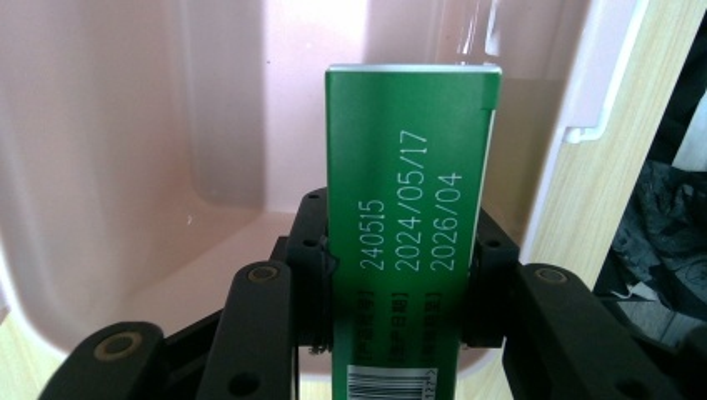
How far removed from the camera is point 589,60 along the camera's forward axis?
88mm

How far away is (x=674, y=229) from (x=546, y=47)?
0.955 ft

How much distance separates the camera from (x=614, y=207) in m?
0.245

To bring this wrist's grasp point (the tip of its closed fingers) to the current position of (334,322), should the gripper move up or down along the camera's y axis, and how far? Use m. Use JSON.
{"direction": "down", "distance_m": 0.020}

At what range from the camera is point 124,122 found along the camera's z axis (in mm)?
166

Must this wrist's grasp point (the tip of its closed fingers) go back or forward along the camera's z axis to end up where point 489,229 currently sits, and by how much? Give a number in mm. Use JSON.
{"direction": "back", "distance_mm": 23}

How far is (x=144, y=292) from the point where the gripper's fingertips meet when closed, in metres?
0.114

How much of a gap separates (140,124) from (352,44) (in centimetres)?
11.8

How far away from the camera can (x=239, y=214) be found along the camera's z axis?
0.770 feet

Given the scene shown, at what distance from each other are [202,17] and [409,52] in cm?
11.4

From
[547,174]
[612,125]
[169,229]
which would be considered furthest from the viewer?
[612,125]

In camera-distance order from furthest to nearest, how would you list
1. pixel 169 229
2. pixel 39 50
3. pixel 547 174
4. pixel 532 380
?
pixel 169 229, pixel 39 50, pixel 547 174, pixel 532 380

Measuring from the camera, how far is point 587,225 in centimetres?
25.0

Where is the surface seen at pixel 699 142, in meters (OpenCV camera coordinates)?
(0.269, -0.045, 0.280)

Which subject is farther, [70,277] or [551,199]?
[551,199]

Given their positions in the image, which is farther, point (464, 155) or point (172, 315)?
point (172, 315)

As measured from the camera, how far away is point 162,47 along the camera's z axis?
19.1 centimetres

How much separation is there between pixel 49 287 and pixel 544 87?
0.170m

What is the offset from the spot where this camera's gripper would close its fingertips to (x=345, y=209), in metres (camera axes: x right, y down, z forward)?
(-0.011, -0.006, -0.040)

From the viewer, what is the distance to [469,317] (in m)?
0.084

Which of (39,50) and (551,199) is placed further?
(551,199)

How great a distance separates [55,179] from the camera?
130 millimetres

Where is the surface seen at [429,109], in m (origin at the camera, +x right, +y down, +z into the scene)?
(0.014, -0.017, 0.067)

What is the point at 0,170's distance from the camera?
110 millimetres

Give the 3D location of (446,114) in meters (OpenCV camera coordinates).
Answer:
(0.017, -0.016, 0.067)

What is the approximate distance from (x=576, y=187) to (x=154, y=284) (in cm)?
25.3

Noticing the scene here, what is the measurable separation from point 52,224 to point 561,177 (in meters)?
0.267
